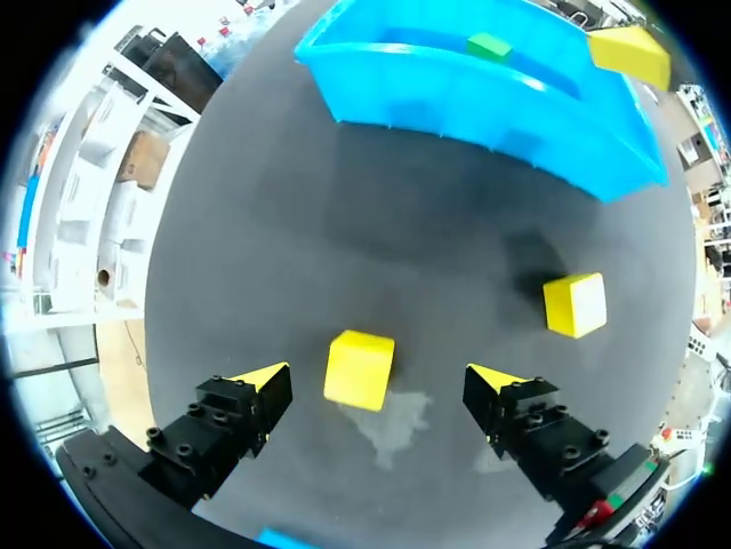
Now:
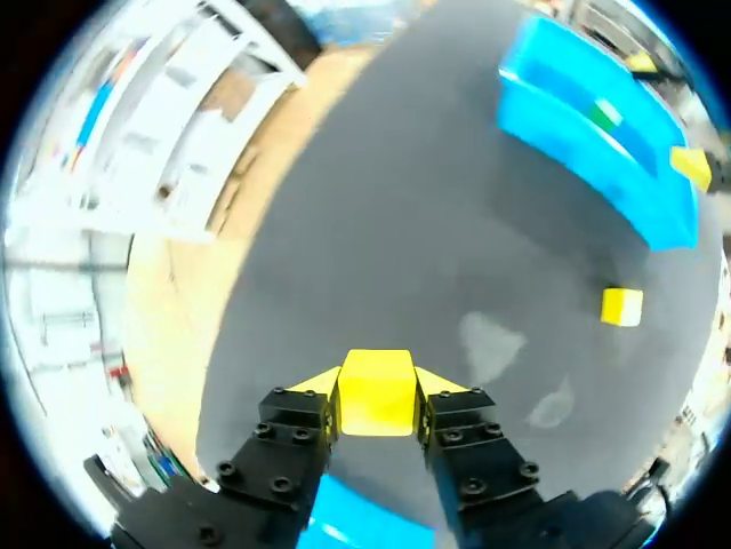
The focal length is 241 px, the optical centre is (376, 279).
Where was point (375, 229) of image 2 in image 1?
[223, 299]
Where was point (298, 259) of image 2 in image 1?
[178, 344]
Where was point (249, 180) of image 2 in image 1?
hidden
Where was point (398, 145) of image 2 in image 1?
[228, 192]
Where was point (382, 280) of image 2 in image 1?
[244, 355]
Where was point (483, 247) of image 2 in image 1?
[339, 288]
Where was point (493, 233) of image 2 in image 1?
[348, 265]
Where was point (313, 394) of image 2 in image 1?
on the gripper
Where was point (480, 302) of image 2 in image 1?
hidden
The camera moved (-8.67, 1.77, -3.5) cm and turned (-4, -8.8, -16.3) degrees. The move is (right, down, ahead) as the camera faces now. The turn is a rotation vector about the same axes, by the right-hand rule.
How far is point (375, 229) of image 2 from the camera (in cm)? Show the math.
In image 1: (223, 299)
Lens distortion: too large to triangulate
Depth ≈ 20.4 cm
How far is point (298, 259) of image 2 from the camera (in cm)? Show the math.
In image 1: (178, 344)
Lens distortion: too large to triangulate
Depth ≈ 22.2 cm
